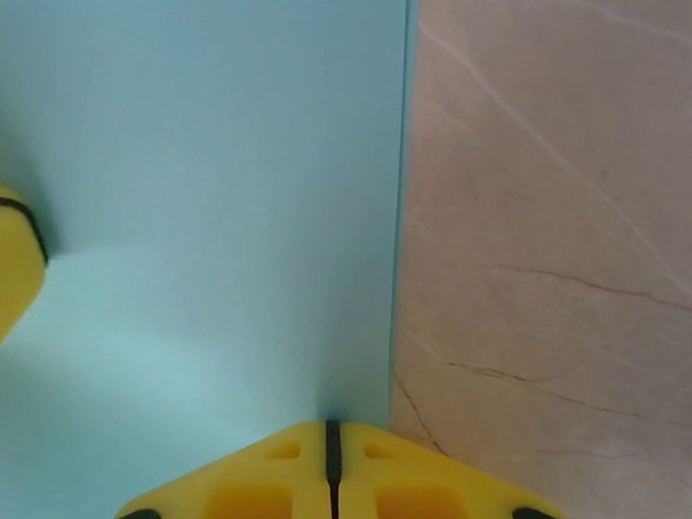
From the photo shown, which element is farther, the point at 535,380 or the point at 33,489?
the point at 33,489

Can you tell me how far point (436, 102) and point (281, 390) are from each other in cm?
5.4

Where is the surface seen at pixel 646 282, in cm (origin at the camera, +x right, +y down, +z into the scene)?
(3.6, 0.3, 6.6)

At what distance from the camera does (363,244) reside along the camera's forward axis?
0.076 m

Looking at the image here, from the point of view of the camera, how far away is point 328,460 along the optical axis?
0.075 meters

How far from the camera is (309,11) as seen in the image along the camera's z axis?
6.5cm

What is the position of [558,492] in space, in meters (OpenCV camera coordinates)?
(0.032, 0.035, 0.083)

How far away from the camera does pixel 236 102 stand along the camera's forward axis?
0.073 m

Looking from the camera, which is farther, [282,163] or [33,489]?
[33,489]

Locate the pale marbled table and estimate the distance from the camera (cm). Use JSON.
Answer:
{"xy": [580, 221], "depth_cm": 6.6}

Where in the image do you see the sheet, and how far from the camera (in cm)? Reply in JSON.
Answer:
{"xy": [198, 165], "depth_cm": 7.8}

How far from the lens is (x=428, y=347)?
0.080 m

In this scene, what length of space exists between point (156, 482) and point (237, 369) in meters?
0.041

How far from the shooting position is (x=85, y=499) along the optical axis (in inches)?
4.96

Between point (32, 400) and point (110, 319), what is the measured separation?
37 millimetres

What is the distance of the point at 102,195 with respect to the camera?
0.283 feet

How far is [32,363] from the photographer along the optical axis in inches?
4.33

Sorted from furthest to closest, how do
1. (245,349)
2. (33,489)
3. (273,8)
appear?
(33,489) → (245,349) → (273,8)

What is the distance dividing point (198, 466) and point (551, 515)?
0.230ft
